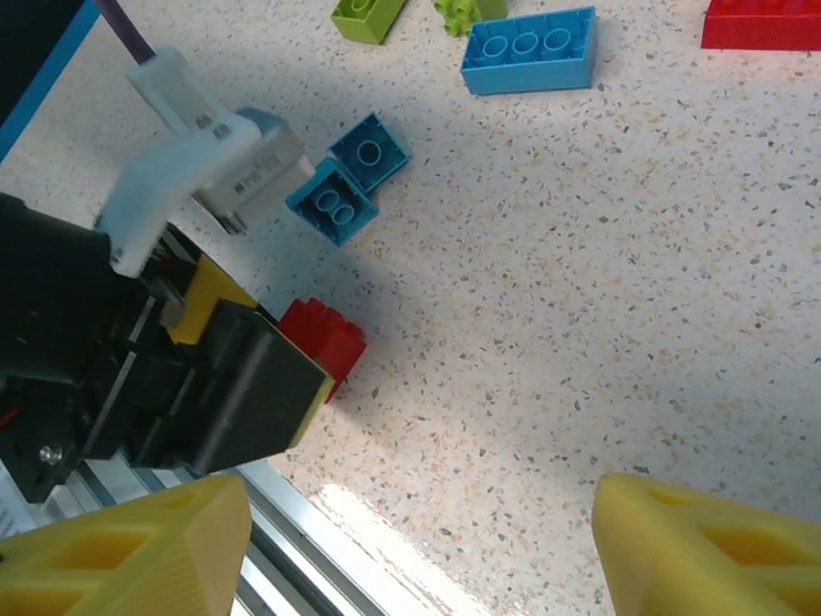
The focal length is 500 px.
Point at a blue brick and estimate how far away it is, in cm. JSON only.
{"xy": [534, 51], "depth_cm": 25.1}
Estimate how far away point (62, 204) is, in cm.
42.8
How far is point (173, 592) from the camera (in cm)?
6.6
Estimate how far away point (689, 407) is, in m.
0.195
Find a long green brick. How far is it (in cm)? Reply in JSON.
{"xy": [363, 19], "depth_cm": 30.6}
